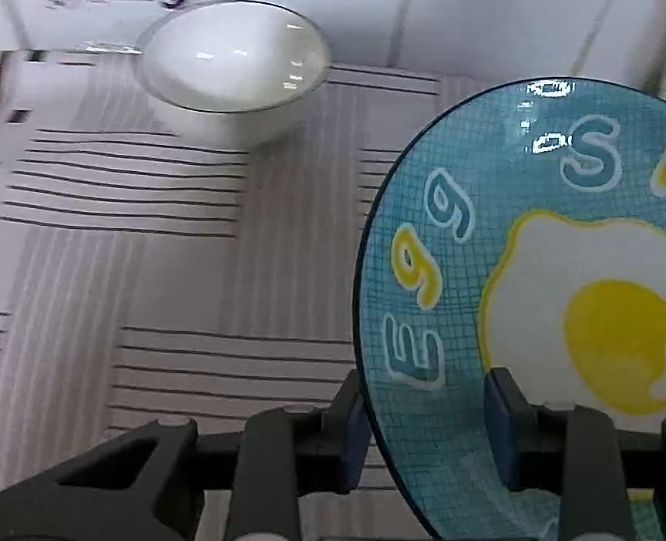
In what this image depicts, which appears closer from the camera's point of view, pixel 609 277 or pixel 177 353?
pixel 609 277

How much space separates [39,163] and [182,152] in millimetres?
102

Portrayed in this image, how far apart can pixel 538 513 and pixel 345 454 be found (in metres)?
0.078

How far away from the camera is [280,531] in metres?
0.068

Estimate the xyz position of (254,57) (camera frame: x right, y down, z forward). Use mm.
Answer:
(-57, -145, 377)

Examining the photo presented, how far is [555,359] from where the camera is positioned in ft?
0.578

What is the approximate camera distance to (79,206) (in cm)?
33.4

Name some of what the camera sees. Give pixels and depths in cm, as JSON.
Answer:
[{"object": "striped cloth", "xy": [111, 249], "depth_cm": 32.2}, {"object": "blue egg plate", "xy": [603, 305], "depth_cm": 18.7}, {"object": "white bowl", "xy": [234, 80], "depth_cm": 38.7}]

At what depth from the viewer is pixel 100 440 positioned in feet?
0.869

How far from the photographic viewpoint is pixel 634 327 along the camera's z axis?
184mm

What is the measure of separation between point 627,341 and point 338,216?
0.201 metres

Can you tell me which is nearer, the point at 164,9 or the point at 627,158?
the point at 627,158

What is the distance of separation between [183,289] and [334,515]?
0.144m

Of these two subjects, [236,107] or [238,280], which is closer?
[238,280]

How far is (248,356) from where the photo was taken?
0.296 meters

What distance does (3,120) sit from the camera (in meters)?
0.368

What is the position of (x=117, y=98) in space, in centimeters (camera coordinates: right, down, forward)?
(-15.9, -12.1, 38.4)

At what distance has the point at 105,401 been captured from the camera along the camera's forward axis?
0.903ft
